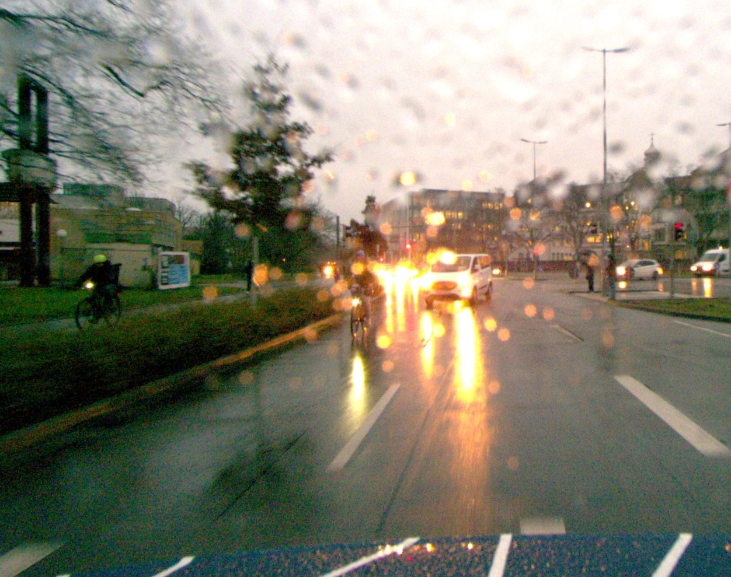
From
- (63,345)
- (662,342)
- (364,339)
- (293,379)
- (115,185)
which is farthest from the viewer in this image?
(115,185)

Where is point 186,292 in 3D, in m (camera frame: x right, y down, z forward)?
(-7.65, 0.14, 27.69)

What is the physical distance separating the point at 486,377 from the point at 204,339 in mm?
4591

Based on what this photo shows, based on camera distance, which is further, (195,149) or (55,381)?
(195,149)

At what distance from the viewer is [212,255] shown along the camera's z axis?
84650mm

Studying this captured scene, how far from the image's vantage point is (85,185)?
22.8 metres

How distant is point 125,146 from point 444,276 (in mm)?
11046

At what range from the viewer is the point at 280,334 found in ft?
41.8

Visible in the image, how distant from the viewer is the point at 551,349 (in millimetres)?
9466

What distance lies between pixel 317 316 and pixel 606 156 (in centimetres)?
1732

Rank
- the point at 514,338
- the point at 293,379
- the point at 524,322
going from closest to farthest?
the point at 293,379 < the point at 514,338 < the point at 524,322

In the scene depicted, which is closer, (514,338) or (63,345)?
(63,345)

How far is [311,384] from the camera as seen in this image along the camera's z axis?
8240 mm

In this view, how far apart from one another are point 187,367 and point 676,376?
23.5ft

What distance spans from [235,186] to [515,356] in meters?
7.21

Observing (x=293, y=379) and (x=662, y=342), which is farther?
(x=662, y=342)

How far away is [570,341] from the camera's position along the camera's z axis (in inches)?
404

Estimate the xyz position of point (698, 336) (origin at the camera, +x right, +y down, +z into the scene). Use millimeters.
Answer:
(6728, 1029, 9506)

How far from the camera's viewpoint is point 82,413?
707 centimetres

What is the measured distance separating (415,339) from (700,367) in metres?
6.46

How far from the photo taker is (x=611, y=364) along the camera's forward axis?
7740mm

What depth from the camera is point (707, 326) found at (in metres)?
10.9

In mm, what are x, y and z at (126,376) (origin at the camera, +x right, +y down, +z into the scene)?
(-2835, 1094, 7864)
